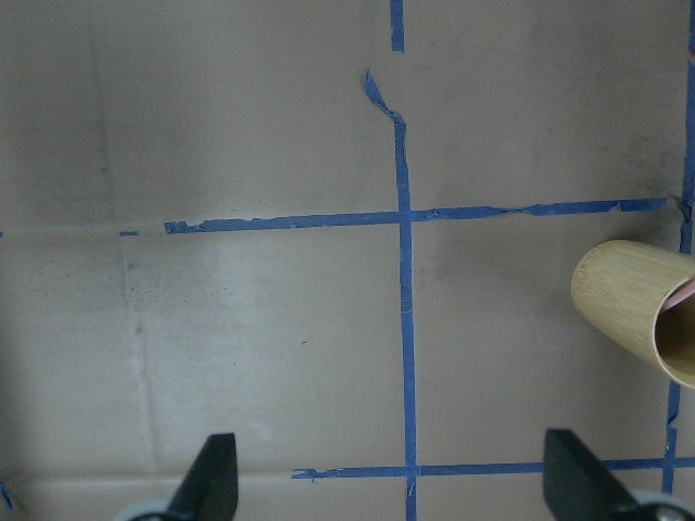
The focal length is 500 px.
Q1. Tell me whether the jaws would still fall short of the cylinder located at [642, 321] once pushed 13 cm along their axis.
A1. Yes.

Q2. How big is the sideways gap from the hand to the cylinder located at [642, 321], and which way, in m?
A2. 0.173 right

